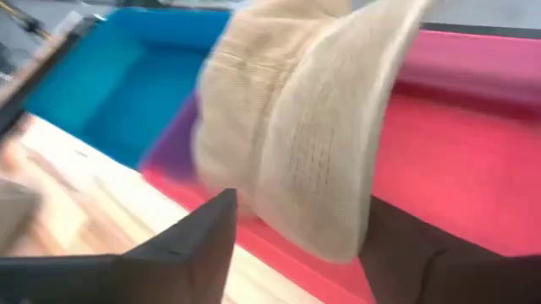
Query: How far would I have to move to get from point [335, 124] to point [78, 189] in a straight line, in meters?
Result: 0.368 meters
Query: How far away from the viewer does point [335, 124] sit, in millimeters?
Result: 81 millimeters
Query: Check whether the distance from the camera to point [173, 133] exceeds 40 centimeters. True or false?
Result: False
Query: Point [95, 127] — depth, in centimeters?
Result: 38.8 centimeters
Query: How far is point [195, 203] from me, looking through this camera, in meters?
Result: 0.213 meters
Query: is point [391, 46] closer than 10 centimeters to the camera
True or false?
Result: True
